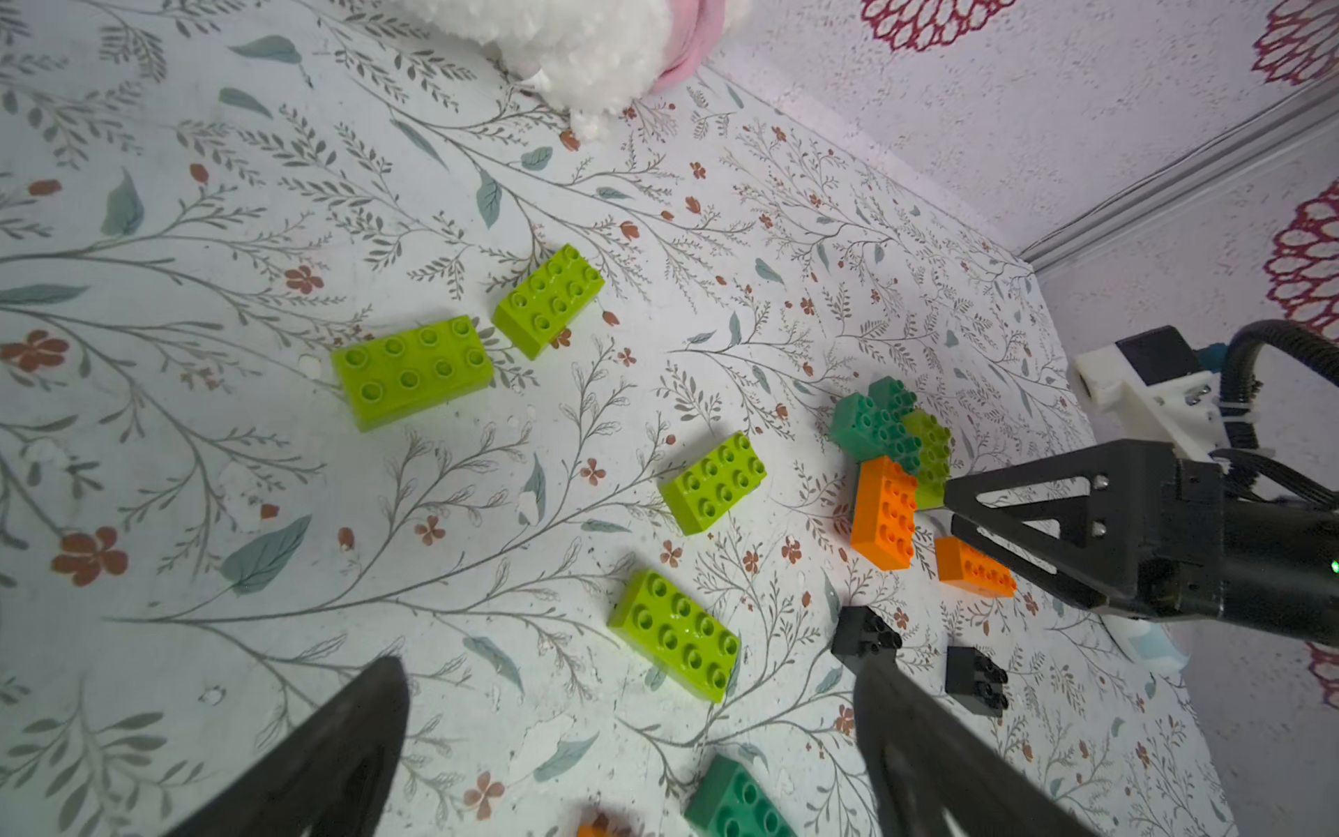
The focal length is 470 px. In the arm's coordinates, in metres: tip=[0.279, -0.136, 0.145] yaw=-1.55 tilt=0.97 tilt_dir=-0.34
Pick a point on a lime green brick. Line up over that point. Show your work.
Lime green brick: at (671, 632)
Where the gripper would land: (494, 654)
Gap right in the image: about 0.079 m
Gap up in the image: about 0.008 m
Image right, in the arm's axes = (cos(yaw), sin(yaw)) = (cos(-1.55), sin(-1.55)) = (0.021, -1.000)
Image up, in the arm's axes = (-sin(yaw), cos(yaw)) = (1.000, 0.021)
Move = gap right * image right + gap up * image up = 0.079 * (0.021, -1.000) + 0.008 * (1.000, 0.021) = (0.010, -0.079) m
Goal = tip + move = (0.279, -0.136) + (0.010, -0.079) = (0.289, -0.215) m
Length of the move = sqrt(0.010^2 + (-0.079)^2) = 0.080 m
Lined up before moving (within 0.02 m)? 0.080 >= 0.02, so no
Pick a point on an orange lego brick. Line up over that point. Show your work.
Orange lego brick: at (886, 495)
Where the gripper would land: (494, 654)
Gap right in the image: about 0.244 m
Gap up in the image: about 0.088 m
Image right, in the arm's axes = (cos(yaw), sin(yaw)) = (cos(-1.55), sin(-1.55)) = (0.021, -1.000)
Image up, in the arm's axes = (-sin(yaw), cos(yaw)) = (1.000, 0.021)
Move = gap right * image right + gap up * image up = 0.244 * (0.021, -1.000) + 0.088 * (1.000, 0.021) = (0.093, -0.242) m
Goal = tip + move = (0.279, -0.136) + (0.093, -0.242) = (0.372, -0.378) m
Length of the move = sqrt(0.093^2 + (-0.242)^2) = 0.259 m
Lined up before moving (within 0.02 m)? 0.259 >= 0.02, so no
